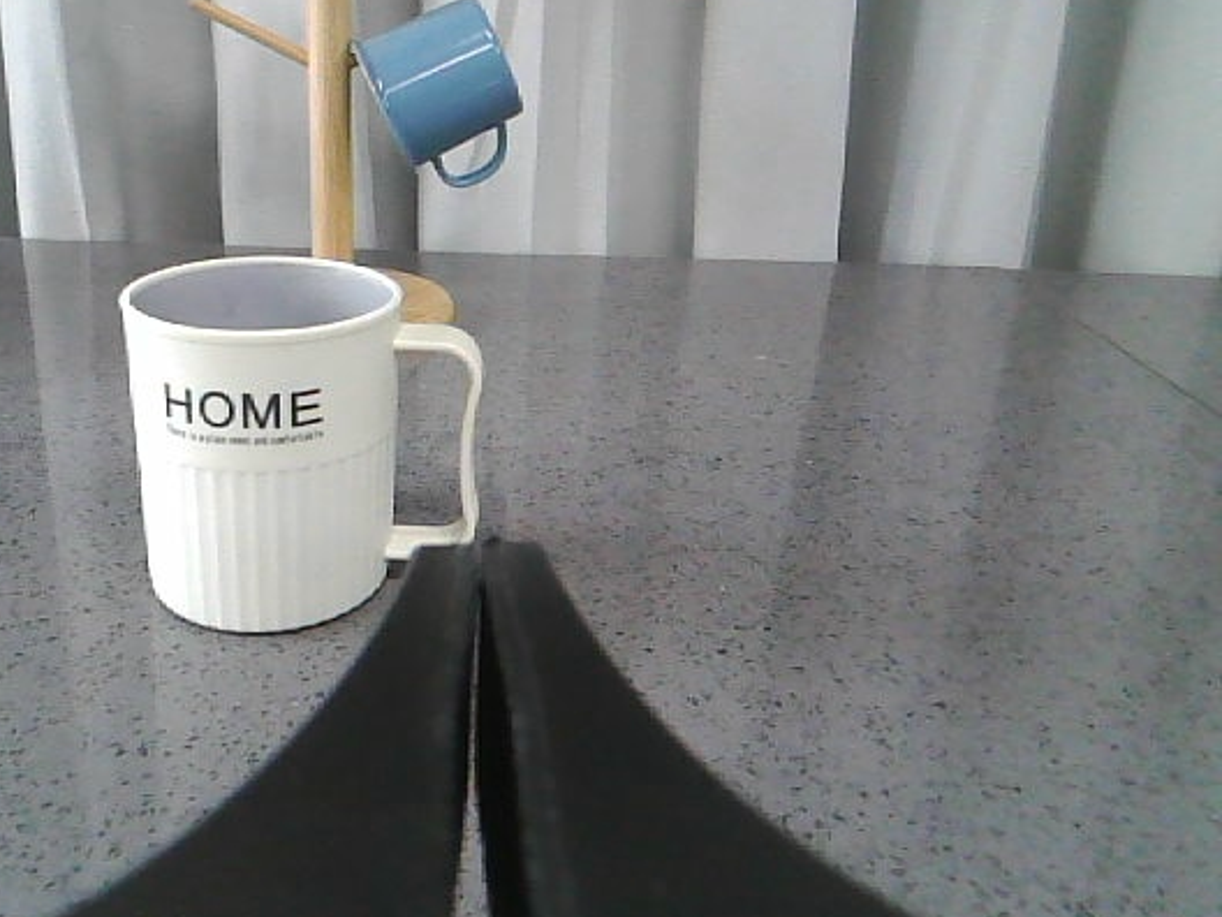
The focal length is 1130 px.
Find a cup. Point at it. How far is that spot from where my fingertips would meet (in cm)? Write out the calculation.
Where the fingertips would meet: pixel (497, 661), depth: about 11.7 cm
Cup: pixel (267, 443), depth: about 30.1 cm
Forward = object depth - fingertip depth = 30.1 - 11.7 = 18.4 cm
Right of the fingertips: about -6.0 cm
Down from the fingertips: about -0.8 cm
Total distance = sqrt(forward^2 + right^2 + down^2) = sqrt(18.4^2 + (-6.0)^2 + (-0.8)^2) = 19.4 cm
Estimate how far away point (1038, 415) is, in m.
0.49
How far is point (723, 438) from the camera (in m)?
0.46
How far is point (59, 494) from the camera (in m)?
0.41
